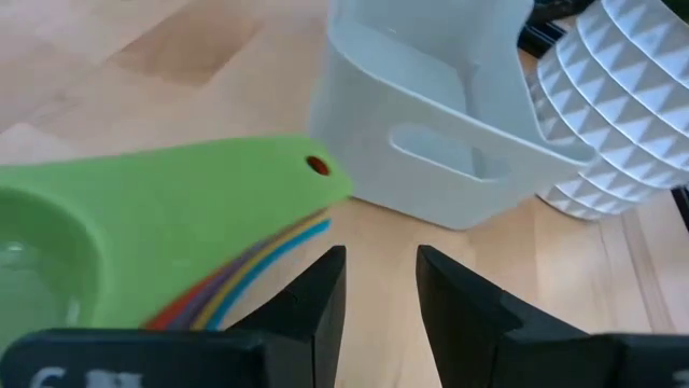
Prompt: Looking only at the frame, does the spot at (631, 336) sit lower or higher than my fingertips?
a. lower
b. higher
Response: a. lower

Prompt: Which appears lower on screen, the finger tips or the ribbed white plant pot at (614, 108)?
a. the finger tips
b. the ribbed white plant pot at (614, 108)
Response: a. the finger tips

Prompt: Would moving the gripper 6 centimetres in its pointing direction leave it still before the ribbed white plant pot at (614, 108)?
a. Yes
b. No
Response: a. Yes

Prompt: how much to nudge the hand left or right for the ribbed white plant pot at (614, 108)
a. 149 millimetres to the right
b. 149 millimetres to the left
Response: a. 149 millimetres to the right

